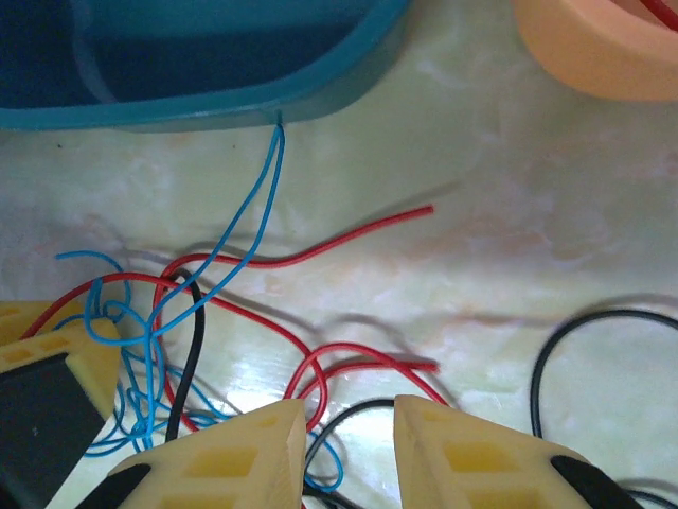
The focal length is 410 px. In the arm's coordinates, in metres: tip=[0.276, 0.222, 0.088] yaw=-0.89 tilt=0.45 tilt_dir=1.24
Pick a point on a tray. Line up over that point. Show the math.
Tray: pixel (212, 95)
Going straight down, the gripper lands at: (395, 335)
Gap right in the image ≈ -0.035 m
Gap up in the image ≈ 0.077 m
Image right, in the arm's axes = (cos(yaw), sin(yaw)) = (cos(-0.89), sin(-0.89)) = (0.629, -0.777)
Image up, in the arm's axes = (-sin(yaw), cos(yaw)) = (0.777, 0.629)
Move = gap right × image right + gap up × image up = -0.035 × (0.629, -0.777) + 0.077 × (0.777, 0.629) = (0.038, 0.076) m
Target = tip + move = (0.276, 0.222) + (0.038, 0.076) = (0.314, 0.298) m
Length of the move = √(0.038² + 0.076²) = 0.085 m
Lined up to begin with (within 0.02 m)? 0.085 ≥ 0.02, so no
